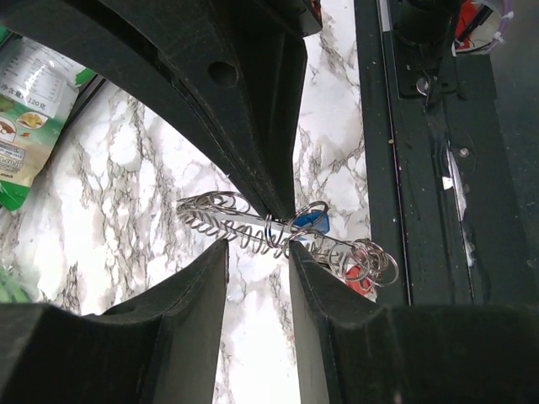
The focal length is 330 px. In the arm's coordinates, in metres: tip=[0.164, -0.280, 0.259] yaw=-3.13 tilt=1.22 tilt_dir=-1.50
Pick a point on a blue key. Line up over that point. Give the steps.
Blue key: pixel (310, 221)
Where the gripper would land: (304, 291)
Gap right in the picture ≈ 0.023 m
Gap up in the picture ≈ 0.016 m
Picture right, in the arm's axes = (cos(yaw), sin(yaw)) = (cos(-3.13), sin(-3.13)) = (-1.000, -0.012)
Picture up, in the arm's axes = (-sin(yaw), cos(yaw)) = (0.012, -1.000)
Move = gap right × picture right + gap up × picture up = 0.023 × (-1.000, -0.012) + 0.016 × (0.012, -1.000) = (-0.023, -0.016) m
Target = tip + move = (0.164, -0.280) + (-0.023, -0.016) = (0.141, -0.296) m
Length of the move = √((-0.023)² + (-0.016)²) = 0.028 m
Lined up to begin with (within 0.02 m)? 0.028 ≥ 0.02, so no
